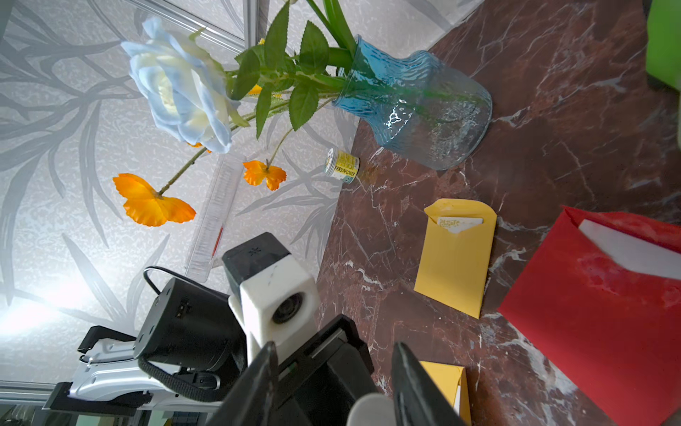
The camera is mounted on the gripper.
Please say if the red paper envelope is on the left or right of the tool. Right for the red paper envelope.
How far in front of the end effector tip, along its axis, is the red paper envelope? [inches] Roughly is fine. Around 3 inches forward.
